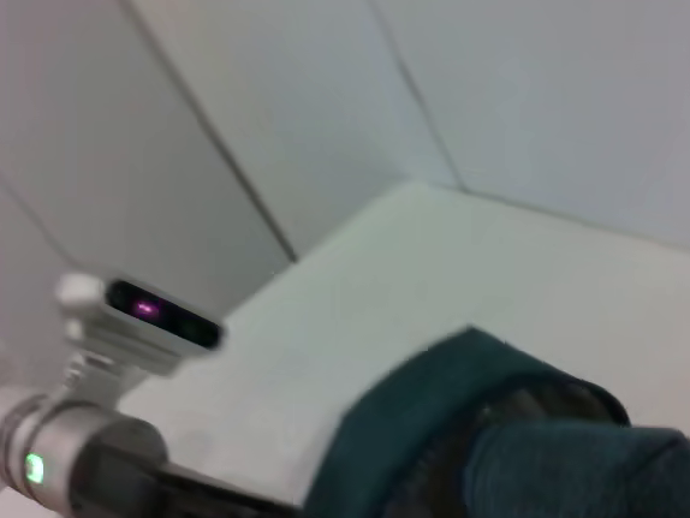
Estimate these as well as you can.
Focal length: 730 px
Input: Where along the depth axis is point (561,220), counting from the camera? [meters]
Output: 0.668 meters
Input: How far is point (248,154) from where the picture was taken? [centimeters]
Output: 125.4 centimeters
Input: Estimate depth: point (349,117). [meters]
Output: 0.819 meters
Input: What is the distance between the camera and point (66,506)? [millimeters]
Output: 389 millimeters
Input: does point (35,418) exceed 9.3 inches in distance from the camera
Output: yep
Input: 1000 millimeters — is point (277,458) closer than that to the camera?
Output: yep
